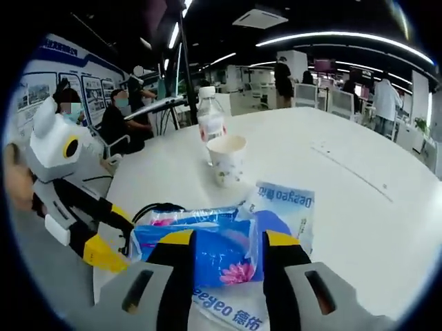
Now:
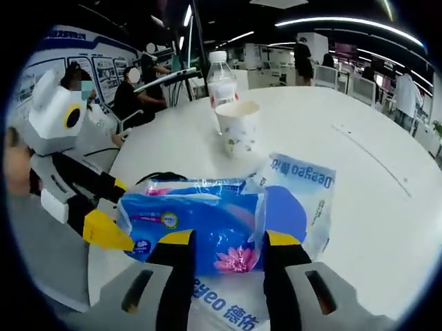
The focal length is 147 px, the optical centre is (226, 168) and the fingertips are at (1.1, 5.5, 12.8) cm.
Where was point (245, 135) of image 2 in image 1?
[234, 168]
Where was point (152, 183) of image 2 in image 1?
[154, 214]
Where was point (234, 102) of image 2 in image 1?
[222, 136]
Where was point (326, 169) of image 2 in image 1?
[306, 192]
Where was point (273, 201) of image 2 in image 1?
[262, 223]
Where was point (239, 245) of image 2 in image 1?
[238, 261]
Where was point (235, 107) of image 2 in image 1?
[224, 143]
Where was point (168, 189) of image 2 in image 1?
[171, 219]
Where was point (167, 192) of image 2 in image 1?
[170, 222]
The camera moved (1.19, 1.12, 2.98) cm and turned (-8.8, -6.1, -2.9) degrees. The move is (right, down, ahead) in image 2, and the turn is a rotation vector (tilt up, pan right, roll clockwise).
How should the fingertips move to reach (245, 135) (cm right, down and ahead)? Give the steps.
In image 1: (234, 168)
Lens distortion: too large to triangulate
Depth ≈ 20.8 cm
Right of the camera = (x − centre x) × depth / focal length = (245 − 226) × 20.8 / 147 = 2.7 cm
Down from the camera = (y − centre y) × depth / focal length = (135 − 168) × 20.8 / 147 = -4.7 cm
Offset = (right, down, depth) − fingertips = (2.7, -4.7, 20.8) − (1.1, 5.5, 12.8) = (1.6, -10.2, 8.0) cm
Is that point where the fingertips would close? no
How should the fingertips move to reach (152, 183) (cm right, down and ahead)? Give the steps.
In image 1: (154, 214)
Lens distortion: too large to triangulate
Depth ≈ 16.5 cm
Right of the camera ≈ -9.2 cm
Down from the camera ≈ 1.9 cm
Offset = (right, down, depth) − fingertips = (-9.2, 1.9, 16.5) − (1.1, 5.5, 12.8) = (-10.3, -3.6, 3.7) cm
Is that point where the fingertips would close? no
